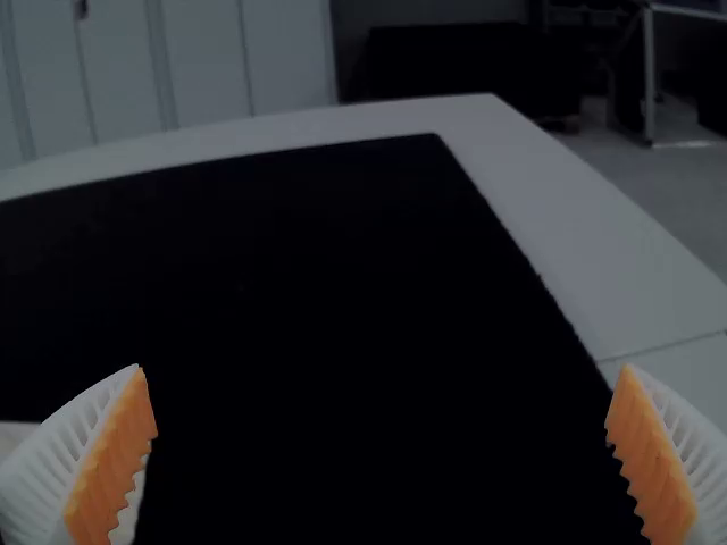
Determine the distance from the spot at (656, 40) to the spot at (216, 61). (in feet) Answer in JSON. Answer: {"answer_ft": 8.4}
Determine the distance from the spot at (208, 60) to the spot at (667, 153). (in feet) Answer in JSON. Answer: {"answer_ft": 8.9}
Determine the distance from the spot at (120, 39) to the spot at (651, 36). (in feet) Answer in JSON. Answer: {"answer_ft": 9.9}
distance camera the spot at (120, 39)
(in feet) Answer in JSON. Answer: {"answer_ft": 10.4}
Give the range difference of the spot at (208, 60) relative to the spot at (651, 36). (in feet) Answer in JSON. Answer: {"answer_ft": 1.7}
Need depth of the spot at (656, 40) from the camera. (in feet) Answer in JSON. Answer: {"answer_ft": 9.8}
